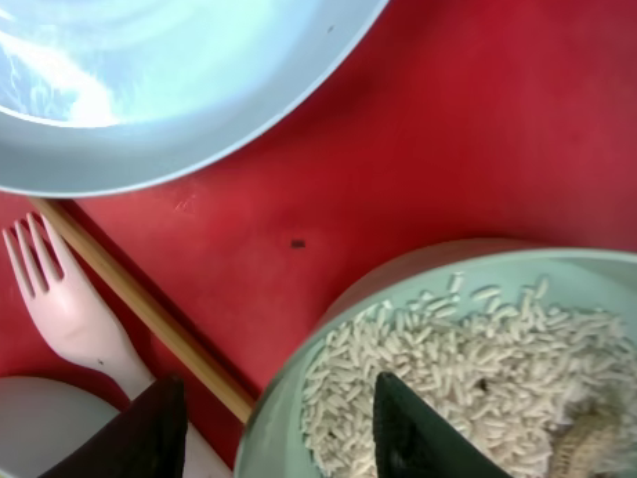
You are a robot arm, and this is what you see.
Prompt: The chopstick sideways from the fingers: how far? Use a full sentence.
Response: Measured sideways from the fingers, the position of the chopstick is 3.5 cm to the left.

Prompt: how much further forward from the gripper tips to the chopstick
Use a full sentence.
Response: The gripper's remaining advance to be level with the chopstick is 4.0 cm.

